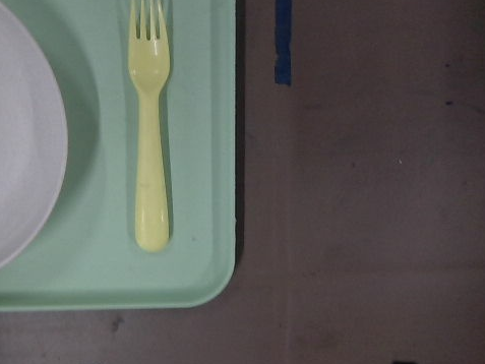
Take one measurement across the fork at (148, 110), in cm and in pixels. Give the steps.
True size ≈ 14.4 cm
Endpoints: (148, 24), (148, 250)
Apparent size = 250 - 24 = 226 px
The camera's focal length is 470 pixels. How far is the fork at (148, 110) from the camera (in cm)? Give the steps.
Depth = focal length × true size / apparent size = 470 × 14.4 / 226 = 29.9 cm
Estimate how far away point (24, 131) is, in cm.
30.0
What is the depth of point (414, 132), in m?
0.310
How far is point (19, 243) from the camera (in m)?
0.305
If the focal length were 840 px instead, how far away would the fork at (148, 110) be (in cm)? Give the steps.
Depth = focal length × true size / apparent size = 840 × 14.4 / 226 = 53.5 cm
